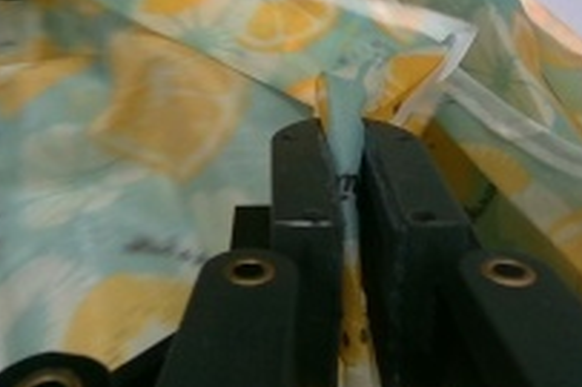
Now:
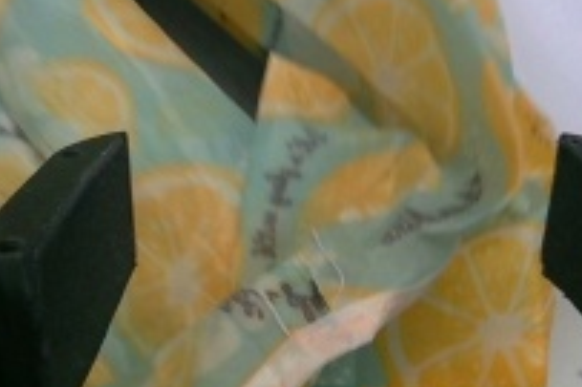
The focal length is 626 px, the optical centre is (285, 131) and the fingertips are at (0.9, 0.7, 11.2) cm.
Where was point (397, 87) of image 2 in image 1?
out of view
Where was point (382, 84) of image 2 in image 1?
out of view
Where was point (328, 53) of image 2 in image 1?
[557, 258]
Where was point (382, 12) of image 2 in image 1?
out of view
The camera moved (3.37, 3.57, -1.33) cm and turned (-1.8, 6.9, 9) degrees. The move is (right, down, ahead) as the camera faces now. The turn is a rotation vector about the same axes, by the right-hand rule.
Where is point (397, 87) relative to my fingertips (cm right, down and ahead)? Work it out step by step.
Match in image 1: out of view, so can't triangulate
Depth by eye: about 13.5 cm
Right of the camera = (x - centre x) * depth / focal length = (397 - 285) * 13.5 / 626 = 2.4 cm
Down from the camera = (y - centre y) * depth / focal length = (87 - 131) * 13.5 / 626 = -0.9 cm
From the fingertips = (right, down, depth) - fingertips = (2.4, -0.9, 13.5) - (0.9, 0.7, 11.2) = (1.5, -1.6, 2.3) cm
Would the fingertips close on that exact spot? no
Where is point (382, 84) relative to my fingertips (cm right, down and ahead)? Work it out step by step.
Match in image 1: out of view, so can't triangulate
Depth by eye: about 13.8 cm
Right of the camera = (x - centre x) * depth / focal length = (382 - 285) * 13.8 / 626 = 2.1 cm
Down from the camera = (y - centre y) * depth / focal length = (84 - 131) * 13.8 / 626 = -1.0 cm
From the fingertips = (right, down, depth) - fingertips = (2.1, -1.0, 13.8) - (0.9, 0.7, 11.2) = (1.2, -1.7, 2.6) cm
Would the fingertips close on that exact spot? no
